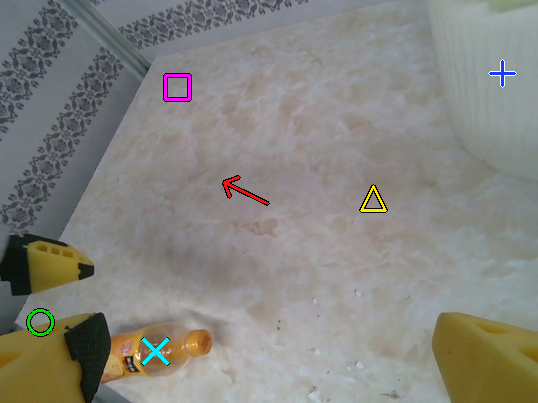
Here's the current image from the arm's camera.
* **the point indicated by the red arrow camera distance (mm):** 548
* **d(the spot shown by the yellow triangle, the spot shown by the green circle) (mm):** 644
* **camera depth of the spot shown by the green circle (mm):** 620
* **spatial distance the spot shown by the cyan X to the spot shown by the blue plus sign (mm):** 442
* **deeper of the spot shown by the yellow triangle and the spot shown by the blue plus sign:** spot shown by the yellow triangle
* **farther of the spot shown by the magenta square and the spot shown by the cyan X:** spot shown by the magenta square
